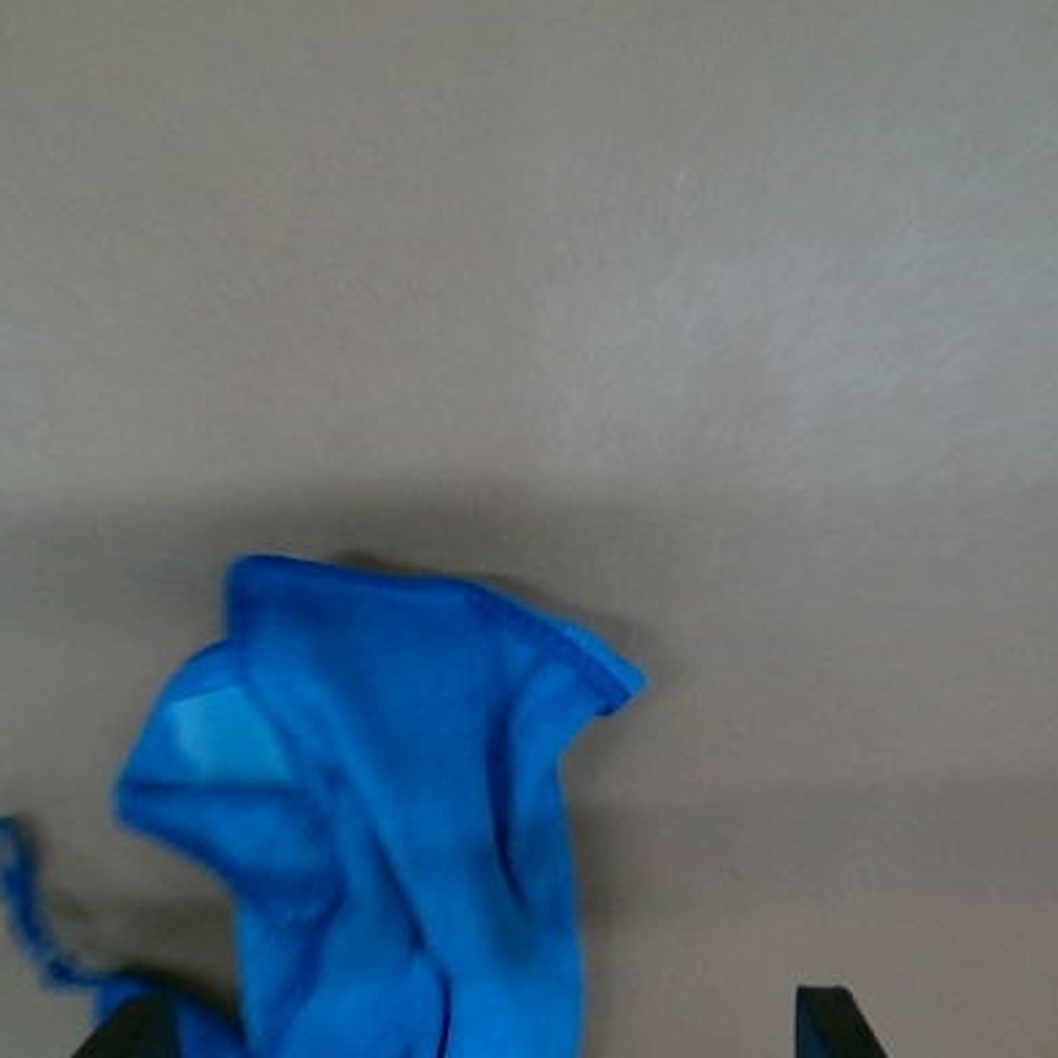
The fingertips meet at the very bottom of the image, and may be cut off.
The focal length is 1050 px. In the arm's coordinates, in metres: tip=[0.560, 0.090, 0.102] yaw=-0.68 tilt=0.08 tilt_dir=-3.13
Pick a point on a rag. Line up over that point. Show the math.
Rag: pixel (390, 897)
Going straight down, the gripper lands at: (532, 811)
Error right in the picture ≈ -0.036 m
Error up in the picture ≈ -0.023 m
Picture right, in the arm's axes = (cos(yaw), sin(yaw)) = (cos(-0.68), sin(-0.68)) = (0.778, -0.629)
Picture up, in the arm's axes = (-sin(yaw), cos(yaw)) = (0.629, 0.778)
Move = error right × picture right + error up × picture up = -0.036 × (0.778, -0.629) + (-0.023) × (0.629, 0.778) = (-0.042, 0.005) m
Target = tip + move = (0.560, 0.090) + (-0.042, 0.005) = (0.518, 0.095) m
Length of the move = √((-0.042)² + 0.005²) = 0.042 m
Lined up already (within 0.02 m)? 0.042 ≥ 0.02, so no
